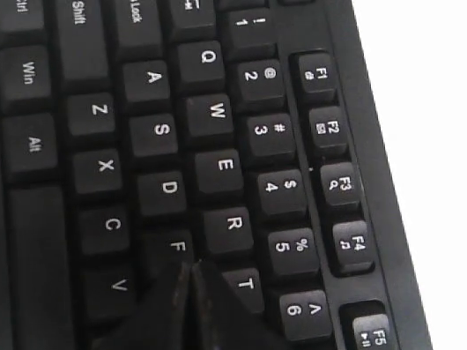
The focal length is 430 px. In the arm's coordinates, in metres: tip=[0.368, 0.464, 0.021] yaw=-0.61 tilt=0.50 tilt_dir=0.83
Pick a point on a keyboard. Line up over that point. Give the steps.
Keyboard: at (133, 137)
Where the gripper would land: (186, 310)
Gap right in the picture ≈ -0.018 m
Gap up in the picture ≈ 0.053 m
Picture right, in the arm's axes = (cos(yaw), sin(yaw)) = (cos(-0.61), sin(-0.61)) = (0.820, -0.573)
Picture up, in the arm's axes = (-sin(yaw), cos(yaw)) = (0.573, 0.820)
Move = gap right × picture right + gap up × picture up = -0.018 × (0.820, -0.573) + 0.053 × (0.573, 0.820) = (0.016, 0.054) m
New position = tip + move = (0.368, 0.464) + (0.016, 0.054) = (0.384, 0.518) m
Distance to move = √(0.016² + 0.054²) = 0.056 m
Lined up before moving (within 0.02 m)? 0.056 ≥ 0.02, so no
